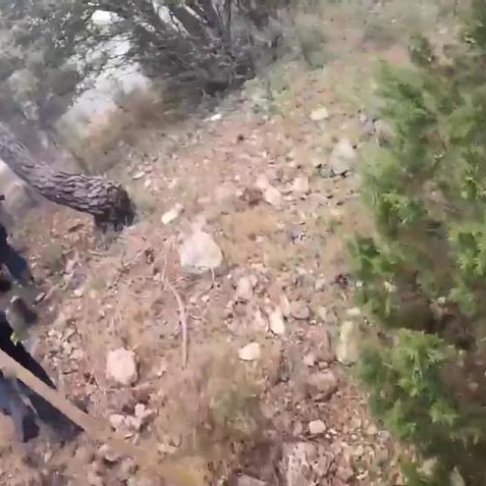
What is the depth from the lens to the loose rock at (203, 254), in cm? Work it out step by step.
Edge pixels: (178, 251), (222, 251)
Real size across the view ≈ 11.3 cm
Apparent size = 222 − 178 = 44 px
Focal length ≈ 760 px
Distance = focal length × real size / apparent size = 760 × 11.3 / 44 = 195.2 cm
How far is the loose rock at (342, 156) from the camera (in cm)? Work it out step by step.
Edge pixels: (342, 138), (342, 174)
Real size across the view ≈ 9.8 cm
Apparent size = 174 − 138 = 36 px
Distance = focal length × real size / apparent size = 760 × 9.8 / 36 = 206.9 cm
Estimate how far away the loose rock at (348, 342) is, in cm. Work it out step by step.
Edge pixels: (346, 320), (346, 364)
Real size across the view ≈ 9.7 cm
Apparent size = 364 − 320 = 44 px
Distance = focal length × real size / apparent size = 760 × 9.7 / 44 = 167.5 cm
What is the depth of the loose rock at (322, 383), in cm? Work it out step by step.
Edge pixels: (307, 384), (338, 384)
Real size across the view ≈ 6.8 cm
Apparent size = 338 − 307 = 31 px
Distance = focal length × real size / apparent size = 760 × 6.8 / 31 = 166.7 cm
